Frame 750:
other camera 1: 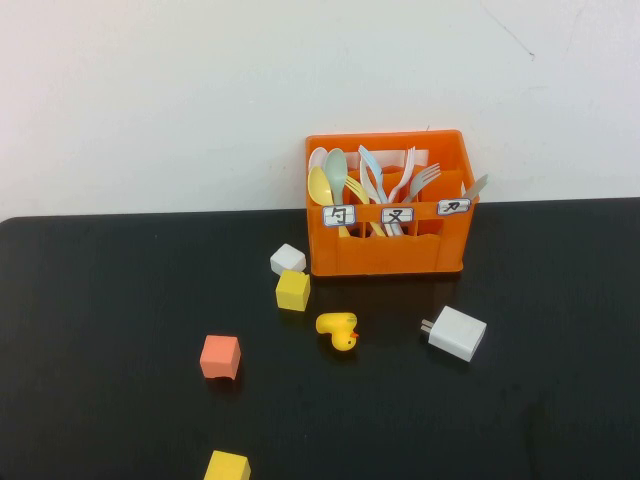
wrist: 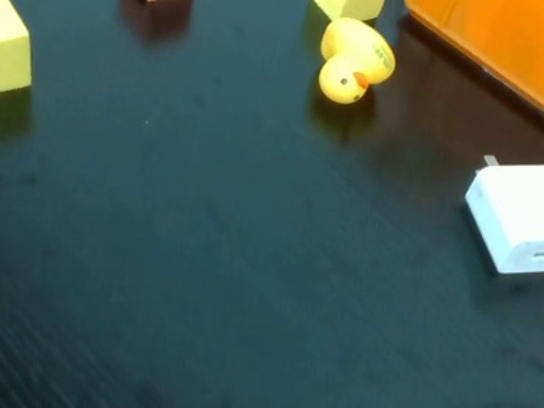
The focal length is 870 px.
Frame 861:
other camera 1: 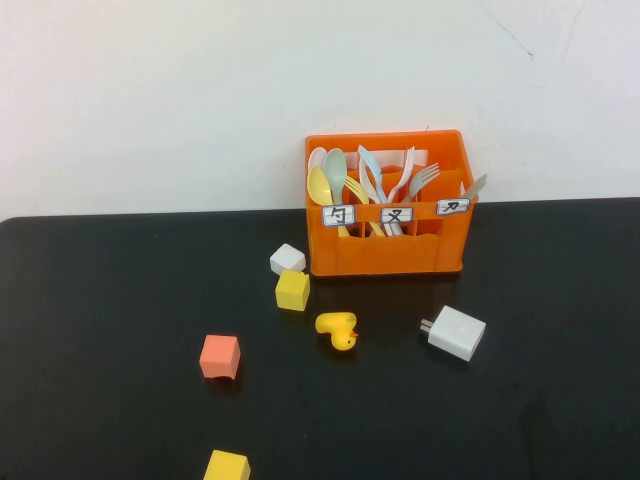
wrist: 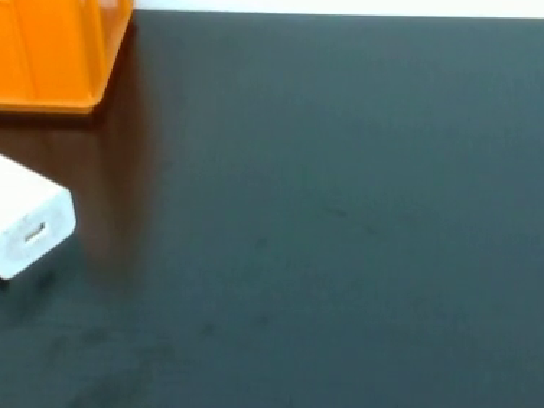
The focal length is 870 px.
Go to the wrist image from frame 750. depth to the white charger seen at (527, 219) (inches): 18.2
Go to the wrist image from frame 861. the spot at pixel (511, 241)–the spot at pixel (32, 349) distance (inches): 9.4
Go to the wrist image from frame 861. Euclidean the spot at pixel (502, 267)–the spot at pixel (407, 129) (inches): 4.8
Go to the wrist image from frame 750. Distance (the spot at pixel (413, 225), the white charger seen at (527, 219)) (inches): 2.3
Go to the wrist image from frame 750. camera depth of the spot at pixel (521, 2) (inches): 21.6
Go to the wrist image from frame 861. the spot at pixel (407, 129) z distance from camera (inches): 20.5
